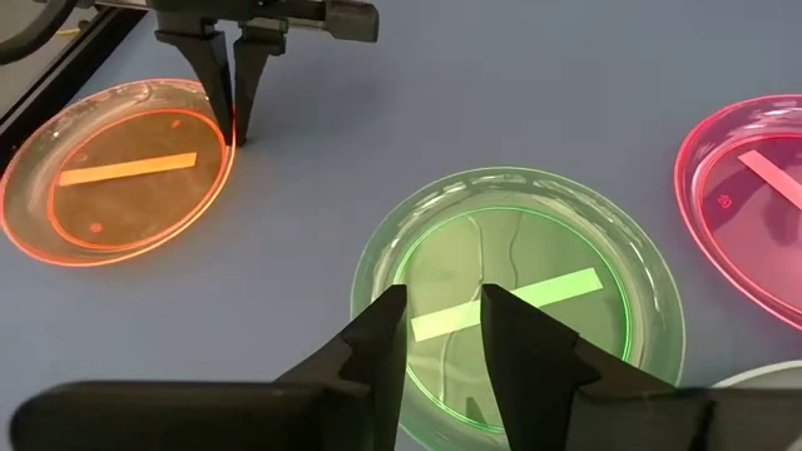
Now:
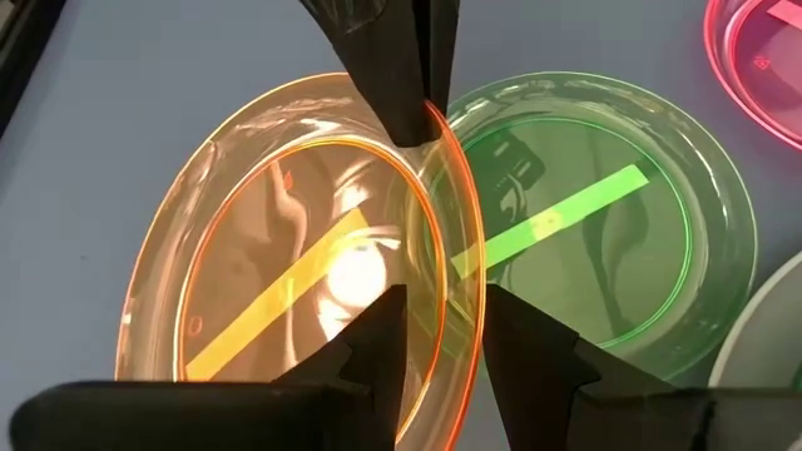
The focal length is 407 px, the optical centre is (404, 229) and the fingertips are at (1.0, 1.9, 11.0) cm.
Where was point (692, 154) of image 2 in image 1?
[641, 269]
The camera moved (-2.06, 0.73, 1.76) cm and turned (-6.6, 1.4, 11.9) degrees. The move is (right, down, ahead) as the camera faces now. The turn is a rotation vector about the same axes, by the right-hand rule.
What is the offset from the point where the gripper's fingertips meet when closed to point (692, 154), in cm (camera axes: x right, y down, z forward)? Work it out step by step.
In image 1: (641, 269)
Lens distortion: small
Corrected for the turn = (641, 269) rotated by (6.6, -1.4, -11.9) degrees = (627, 174)
Shift in x = 627 - 692 = -65 px
Pixels from centre = 627 - 404 = 223 px
Depth = (focal length * move right - pixels from centre * move ahead) / shift = (407 * (-2.06) - 223 * 1.76) / (-65) = (-838.42 - 392.48) / (-65) = -1230.9 / (-65) = 18.9 cm
Right of the camera = (x - centre x) * depth / focal length = (692 - 404) * 18.9 / 407 = 13.4 cm
Down from the camera = (y - centre y) * depth / focal length = (154 - 229) * 18.9 / 407 = -3.5 cm
Offset = (right, down, depth) - fingertips = (13.4, -3.5, 18.9) - (1.0, 1.9, 11.0) = (12.4, -5.4, 7.9) cm
Between the fingers? no
